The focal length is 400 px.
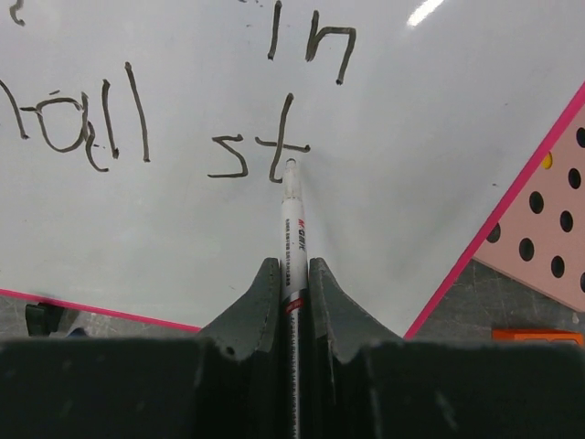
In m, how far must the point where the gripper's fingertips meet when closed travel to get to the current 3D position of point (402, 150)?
0.087

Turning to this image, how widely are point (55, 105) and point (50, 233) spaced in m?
0.093

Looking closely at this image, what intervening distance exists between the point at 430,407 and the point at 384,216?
0.197 metres

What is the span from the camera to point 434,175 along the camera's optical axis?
202mm

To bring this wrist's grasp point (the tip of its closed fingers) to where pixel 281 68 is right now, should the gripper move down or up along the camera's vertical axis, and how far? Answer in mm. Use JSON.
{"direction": "up", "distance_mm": 84}

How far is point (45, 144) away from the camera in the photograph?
20.8cm

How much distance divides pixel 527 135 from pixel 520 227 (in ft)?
0.547

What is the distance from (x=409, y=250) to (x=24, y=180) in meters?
0.226

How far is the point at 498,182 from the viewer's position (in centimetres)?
20.3

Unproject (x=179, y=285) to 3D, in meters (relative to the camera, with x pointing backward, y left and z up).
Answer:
(-0.272, 0.077, -0.046)

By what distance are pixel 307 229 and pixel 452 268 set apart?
0.316 ft

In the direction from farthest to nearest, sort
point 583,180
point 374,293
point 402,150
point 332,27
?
point 583,180
point 374,293
point 402,150
point 332,27

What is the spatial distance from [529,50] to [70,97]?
0.207m

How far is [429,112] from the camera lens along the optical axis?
0.597 feet

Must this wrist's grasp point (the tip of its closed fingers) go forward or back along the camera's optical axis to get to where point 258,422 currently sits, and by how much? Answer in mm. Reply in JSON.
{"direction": "back", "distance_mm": 93}

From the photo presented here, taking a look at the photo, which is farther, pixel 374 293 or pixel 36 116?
pixel 374 293

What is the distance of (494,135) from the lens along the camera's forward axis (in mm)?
187

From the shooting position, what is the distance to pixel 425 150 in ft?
0.637

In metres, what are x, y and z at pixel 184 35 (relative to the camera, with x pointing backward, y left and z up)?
(-0.168, 0.046, 0.078)

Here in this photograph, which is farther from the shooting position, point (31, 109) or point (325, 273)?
point (31, 109)

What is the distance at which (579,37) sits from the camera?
0.158 metres

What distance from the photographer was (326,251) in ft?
0.791

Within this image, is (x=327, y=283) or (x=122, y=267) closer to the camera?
(x=327, y=283)

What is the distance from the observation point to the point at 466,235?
0.745 ft

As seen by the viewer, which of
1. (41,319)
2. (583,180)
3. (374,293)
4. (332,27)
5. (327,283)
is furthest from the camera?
(583,180)

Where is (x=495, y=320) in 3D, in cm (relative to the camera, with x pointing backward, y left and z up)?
(-35.2, -18.5, -9.2)

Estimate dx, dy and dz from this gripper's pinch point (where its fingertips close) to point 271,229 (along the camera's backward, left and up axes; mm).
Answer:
(-84, 15, 12)
